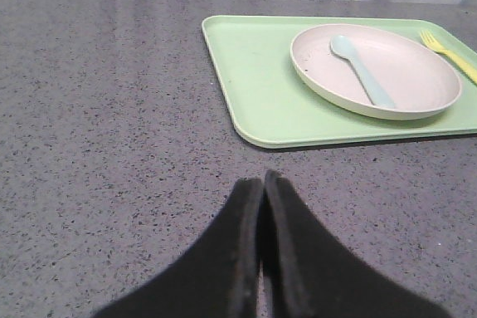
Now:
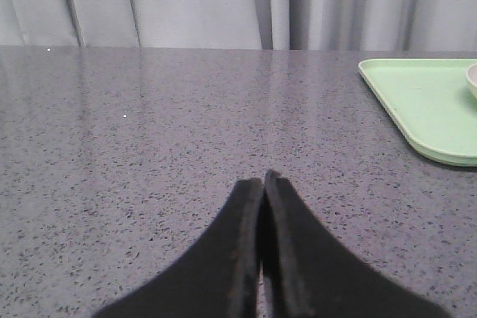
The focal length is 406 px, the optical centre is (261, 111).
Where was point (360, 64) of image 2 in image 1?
[203, 22]
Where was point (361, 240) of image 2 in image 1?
[181, 239]
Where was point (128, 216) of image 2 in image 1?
out of view
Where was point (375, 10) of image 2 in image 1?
out of view
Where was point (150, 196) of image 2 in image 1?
out of view
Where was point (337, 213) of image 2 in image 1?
[163, 214]
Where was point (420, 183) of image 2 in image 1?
[238, 169]
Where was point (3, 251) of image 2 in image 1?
out of view
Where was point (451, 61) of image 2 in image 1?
[287, 18]
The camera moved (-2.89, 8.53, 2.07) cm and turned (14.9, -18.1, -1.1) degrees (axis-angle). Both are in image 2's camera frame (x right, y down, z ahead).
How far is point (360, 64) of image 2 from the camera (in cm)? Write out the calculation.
Match in image 1: (203, 22)
Lens distortion: small
With the camera's turn undone = (203, 22) rotated by (-14.9, 18.1, 1.1) degrees = (334, 130)
Disparity in y = 130 - 64 = 66 px
Pixels from centre = 130 - 111 = 19 px
Depth = (focal length × move down - pixels from centre × move ahead) / disparity = (406 × 8.53 - 19 × 2.07) / 66 = (3463.18 - 39.33) / 66 = 3423.85 / 66 = 51.9 cm
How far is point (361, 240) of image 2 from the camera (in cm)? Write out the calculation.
Match in image 1: (181, 239)
Lens distortion: small
With the camera's turn undone = (181, 239) rotated by (-14.9, 18.1, 1.1) degrees = (306, 366)
Disparity in y = 366 - 240 = 126 px
Pixels from centre = 366 - 111 = 255 px
Depth = (focal length × move down - pixels from centre × move ahead) / disparity = (406 × 8.53 - 255 × 2.07) / 126 = (3463.18 - 527.85) / 126 = 2935.33 / 126 = 23.3 cm
